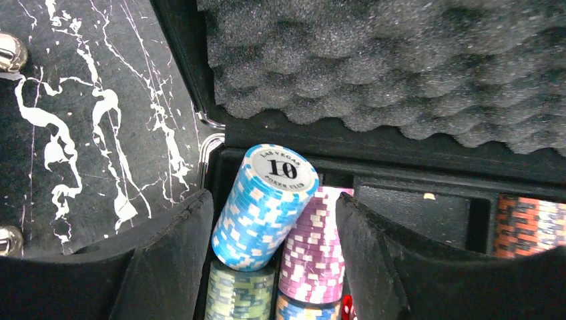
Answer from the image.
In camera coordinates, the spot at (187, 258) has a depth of 108mm.
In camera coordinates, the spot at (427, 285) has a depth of 58mm.
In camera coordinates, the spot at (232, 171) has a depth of 184mm.
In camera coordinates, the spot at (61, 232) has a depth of 198mm.
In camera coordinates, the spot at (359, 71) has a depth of 123mm.
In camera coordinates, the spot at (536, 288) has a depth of 38mm.
